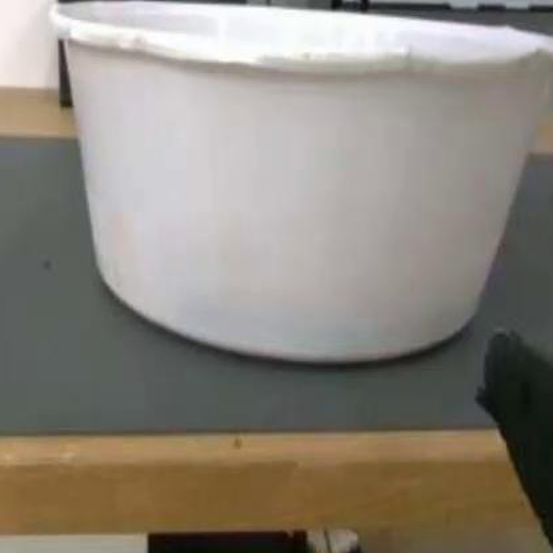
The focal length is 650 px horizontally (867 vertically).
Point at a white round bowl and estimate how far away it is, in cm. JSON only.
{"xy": [305, 176], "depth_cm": 23.7}
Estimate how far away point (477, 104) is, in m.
0.237
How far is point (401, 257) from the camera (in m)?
0.259
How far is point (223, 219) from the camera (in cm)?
24.8
